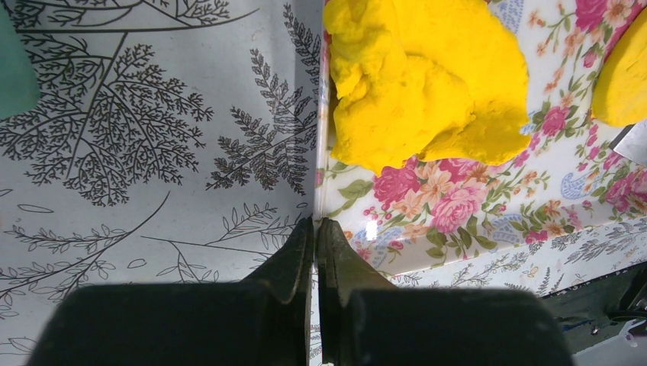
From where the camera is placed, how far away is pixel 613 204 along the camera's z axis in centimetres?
23.3

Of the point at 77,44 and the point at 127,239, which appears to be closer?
the point at 77,44

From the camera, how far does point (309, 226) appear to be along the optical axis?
126 millimetres

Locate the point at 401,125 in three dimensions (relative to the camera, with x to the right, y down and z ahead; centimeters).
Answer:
(2.9, -2.3, 12.3)

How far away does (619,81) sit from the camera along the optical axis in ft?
0.54

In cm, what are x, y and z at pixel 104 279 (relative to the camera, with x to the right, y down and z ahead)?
(-8.8, 3.7, 13.0)

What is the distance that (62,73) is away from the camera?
0.313ft

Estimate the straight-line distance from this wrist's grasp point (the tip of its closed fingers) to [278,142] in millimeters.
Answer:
45

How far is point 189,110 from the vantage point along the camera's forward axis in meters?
0.11

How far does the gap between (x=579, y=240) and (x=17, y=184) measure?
0.34 m

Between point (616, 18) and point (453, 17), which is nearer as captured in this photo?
point (453, 17)

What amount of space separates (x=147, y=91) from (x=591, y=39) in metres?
0.19

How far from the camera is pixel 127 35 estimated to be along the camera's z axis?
0.316ft

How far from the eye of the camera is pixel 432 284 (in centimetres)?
21.0

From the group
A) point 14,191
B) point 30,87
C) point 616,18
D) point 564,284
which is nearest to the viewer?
point 30,87

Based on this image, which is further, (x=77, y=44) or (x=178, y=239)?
(x=178, y=239)

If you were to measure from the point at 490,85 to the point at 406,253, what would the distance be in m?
0.09

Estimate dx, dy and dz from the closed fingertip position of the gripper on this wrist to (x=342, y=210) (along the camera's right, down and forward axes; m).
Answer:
(0.010, -0.007, 0.005)

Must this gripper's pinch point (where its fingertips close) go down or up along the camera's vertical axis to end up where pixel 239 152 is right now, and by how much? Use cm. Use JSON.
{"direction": "up", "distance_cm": 3.2}

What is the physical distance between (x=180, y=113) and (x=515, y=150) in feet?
0.45

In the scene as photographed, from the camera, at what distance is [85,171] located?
0.360 feet

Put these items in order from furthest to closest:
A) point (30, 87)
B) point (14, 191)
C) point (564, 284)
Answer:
point (564, 284)
point (14, 191)
point (30, 87)

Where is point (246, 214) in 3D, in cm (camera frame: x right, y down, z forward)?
(-3.3, 1.2, 13.9)

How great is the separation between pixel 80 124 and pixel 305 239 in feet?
0.27

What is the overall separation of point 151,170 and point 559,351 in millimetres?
123

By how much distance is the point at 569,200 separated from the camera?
0.21 metres

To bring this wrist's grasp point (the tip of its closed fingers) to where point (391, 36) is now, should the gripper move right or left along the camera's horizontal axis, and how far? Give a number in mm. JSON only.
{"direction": "right", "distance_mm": 23}
